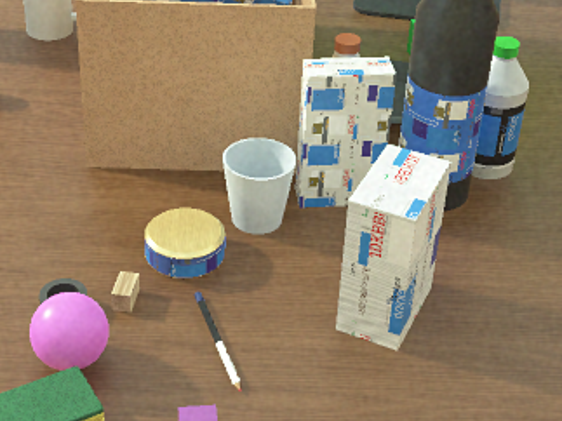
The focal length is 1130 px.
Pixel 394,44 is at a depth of 1.61 meters.
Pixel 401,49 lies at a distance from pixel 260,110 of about 0.38 meters.
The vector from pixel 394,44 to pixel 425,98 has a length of 0.41 meters.
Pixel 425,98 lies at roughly 1.22 meters from the camera.
